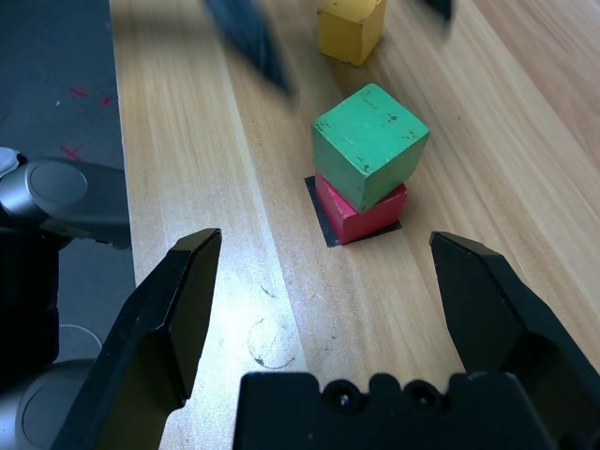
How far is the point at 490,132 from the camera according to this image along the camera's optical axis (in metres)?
0.26

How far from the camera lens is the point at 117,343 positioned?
7.4cm

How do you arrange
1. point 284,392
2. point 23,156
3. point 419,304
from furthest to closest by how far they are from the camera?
point 23,156 → point 419,304 → point 284,392

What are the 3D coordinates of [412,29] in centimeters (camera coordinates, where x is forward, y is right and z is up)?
(31.3, 10.0, 16.7)

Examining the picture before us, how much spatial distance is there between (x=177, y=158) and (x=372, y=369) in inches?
7.67

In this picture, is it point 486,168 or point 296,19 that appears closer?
point 486,168

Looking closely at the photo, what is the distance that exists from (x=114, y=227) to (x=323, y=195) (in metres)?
0.30

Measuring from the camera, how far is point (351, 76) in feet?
0.97

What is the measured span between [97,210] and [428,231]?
0.35m

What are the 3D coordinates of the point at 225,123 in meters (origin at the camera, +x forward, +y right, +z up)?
(0.284, -0.053, 0.078)

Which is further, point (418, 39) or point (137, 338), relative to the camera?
point (418, 39)

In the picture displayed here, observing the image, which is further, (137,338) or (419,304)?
(419,304)

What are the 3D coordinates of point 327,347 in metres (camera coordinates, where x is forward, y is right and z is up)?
(0.208, 0.018, -0.069)

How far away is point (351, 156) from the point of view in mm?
169

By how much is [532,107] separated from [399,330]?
196mm

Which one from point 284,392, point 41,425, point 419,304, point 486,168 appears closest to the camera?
point 284,392

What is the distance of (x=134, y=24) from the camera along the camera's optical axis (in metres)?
0.34

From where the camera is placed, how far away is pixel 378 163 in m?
0.17

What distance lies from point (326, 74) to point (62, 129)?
3.862ft

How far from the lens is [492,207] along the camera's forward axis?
0.24 metres

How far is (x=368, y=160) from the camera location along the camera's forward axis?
16.7 centimetres

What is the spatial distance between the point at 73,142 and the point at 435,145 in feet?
3.94

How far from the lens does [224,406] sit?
197 mm
